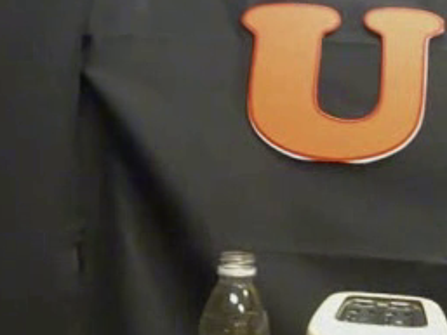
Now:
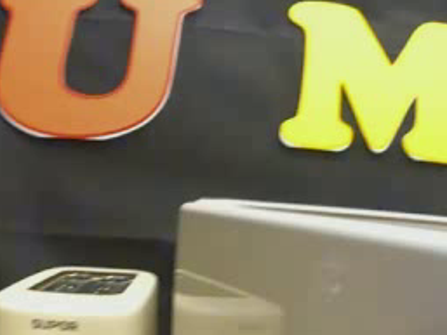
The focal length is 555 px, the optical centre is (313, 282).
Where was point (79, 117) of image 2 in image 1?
[337, 140]
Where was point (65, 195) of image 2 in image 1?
[329, 216]
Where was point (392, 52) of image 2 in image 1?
out of view
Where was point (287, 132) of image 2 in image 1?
out of view
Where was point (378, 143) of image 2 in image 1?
out of view
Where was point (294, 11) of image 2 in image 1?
out of view
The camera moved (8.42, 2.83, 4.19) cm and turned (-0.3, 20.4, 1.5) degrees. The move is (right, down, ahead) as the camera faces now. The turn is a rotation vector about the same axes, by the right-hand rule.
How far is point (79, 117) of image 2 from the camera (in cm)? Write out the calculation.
Same point in image 1: (337, 140)
Lens distortion: too large to triangulate
Depth by eye ≈ 69.1 cm
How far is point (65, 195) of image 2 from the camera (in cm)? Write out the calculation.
Same point in image 1: (329, 216)
Lens distortion: too large to triangulate
Depth by eye ≈ 69.7 cm
